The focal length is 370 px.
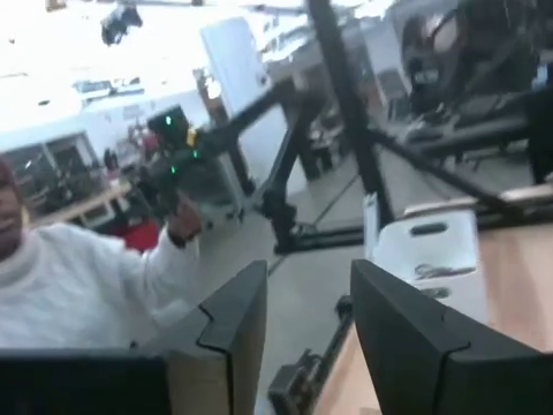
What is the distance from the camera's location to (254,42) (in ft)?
14.074

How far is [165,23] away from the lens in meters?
4.452

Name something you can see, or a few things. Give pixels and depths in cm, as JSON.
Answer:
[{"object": "bin", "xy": [429, 256], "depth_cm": 62.3}]

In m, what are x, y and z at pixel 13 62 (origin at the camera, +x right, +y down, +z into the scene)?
(-2.809, -1.542, 3.958)

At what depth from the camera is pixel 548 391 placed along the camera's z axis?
40mm

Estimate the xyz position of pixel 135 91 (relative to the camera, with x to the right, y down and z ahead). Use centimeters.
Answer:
(-173.7, -142.4, 460.2)

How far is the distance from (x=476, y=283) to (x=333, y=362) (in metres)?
0.202

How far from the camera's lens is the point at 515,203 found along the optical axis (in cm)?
66.0

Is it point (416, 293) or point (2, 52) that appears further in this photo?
point (2, 52)

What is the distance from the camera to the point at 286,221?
86.6cm

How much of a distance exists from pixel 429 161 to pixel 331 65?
0.252 meters

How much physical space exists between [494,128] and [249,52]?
3697 millimetres

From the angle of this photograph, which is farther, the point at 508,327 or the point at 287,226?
the point at 287,226

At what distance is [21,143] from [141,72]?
1576mm

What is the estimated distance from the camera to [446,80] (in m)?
0.427

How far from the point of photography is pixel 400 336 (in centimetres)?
7.4

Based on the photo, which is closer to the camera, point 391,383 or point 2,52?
point 391,383

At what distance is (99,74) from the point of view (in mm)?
4430
